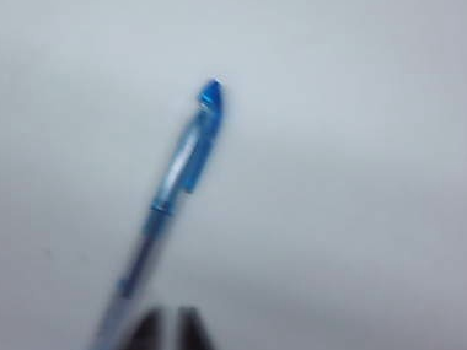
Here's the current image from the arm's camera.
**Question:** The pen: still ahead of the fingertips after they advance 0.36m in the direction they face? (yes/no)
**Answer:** no

